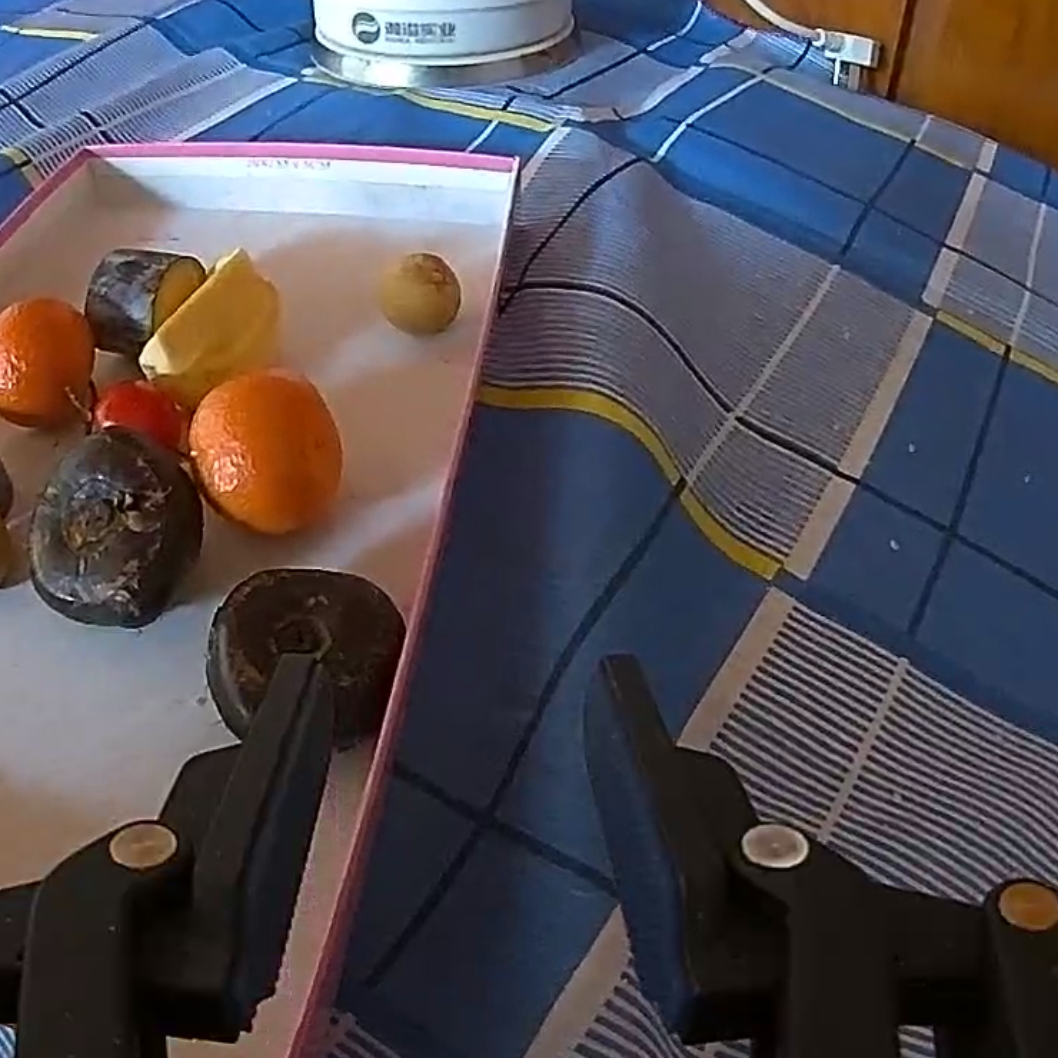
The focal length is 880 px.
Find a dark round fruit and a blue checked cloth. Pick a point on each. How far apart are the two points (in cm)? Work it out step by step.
Dark round fruit: pixel (328, 616), depth ≈ 18.4 cm
Blue checked cloth: pixel (971, 506), depth ≈ 24.3 cm
Offset in the image plane ≈ 19.0 cm
Depth offset = 24.3 - 18.4 = 5.9 cm
Distance = √(offset in the image plane² + depth offset²) = √(19.0² + 5.9²) = 19.9 cm
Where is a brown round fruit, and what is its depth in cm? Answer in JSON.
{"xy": [422, 288], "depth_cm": 26.9}
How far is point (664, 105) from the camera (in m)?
0.414
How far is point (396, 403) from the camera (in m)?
0.261
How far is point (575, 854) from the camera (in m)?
0.161
